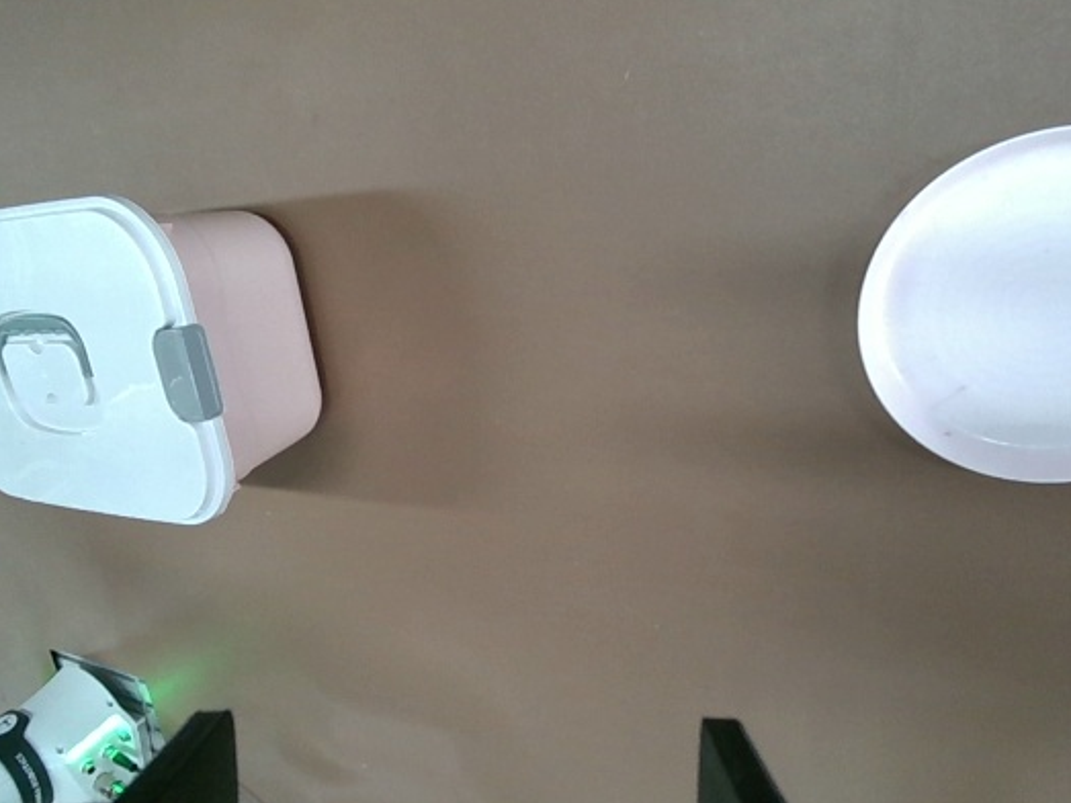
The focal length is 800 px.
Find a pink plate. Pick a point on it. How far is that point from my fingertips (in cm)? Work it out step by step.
Where the fingertips would meet: pixel (475, 736), depth ≈ 16.4 cm
Pink plate: pixel (1037, 302), depth ≈ 41.3 cm
Ahead = object depth - fingertip depth = 41.3 - 16.4 = 24.9 cm
Right of the fingertips ≈ 27.9 cm
Down from the fingertips ≈ -13.6 cm
Total distance = sqrt(ahead^2 + right^2 + down^2) = sqrt(24.9^2 + 27.9^2 + (-13.6)^2) = 39.8 cm
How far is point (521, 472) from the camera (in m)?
0.616
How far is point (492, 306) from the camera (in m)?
0.576
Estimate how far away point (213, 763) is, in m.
0.140
